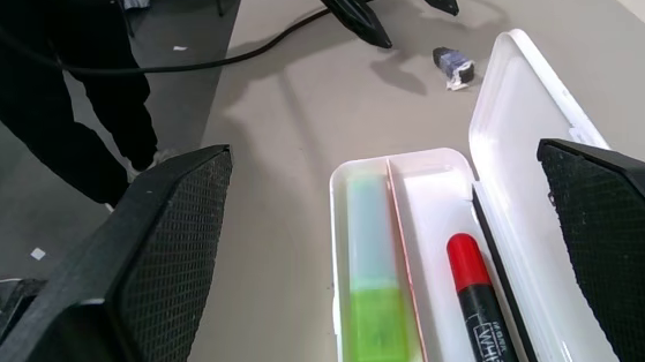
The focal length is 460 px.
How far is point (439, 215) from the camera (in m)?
0.29
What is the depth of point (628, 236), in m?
0.07
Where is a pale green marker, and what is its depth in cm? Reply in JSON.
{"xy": [379, 347], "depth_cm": 21.5}
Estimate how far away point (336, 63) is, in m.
0.43
